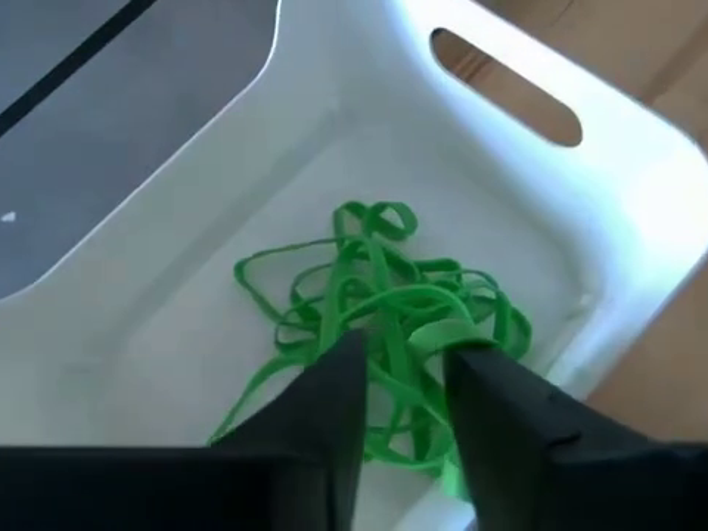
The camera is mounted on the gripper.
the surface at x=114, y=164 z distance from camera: 132 cm.
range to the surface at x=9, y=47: 153 cm.
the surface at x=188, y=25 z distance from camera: 143 cm.
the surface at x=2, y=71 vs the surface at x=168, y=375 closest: The surface at x=168, y=375.
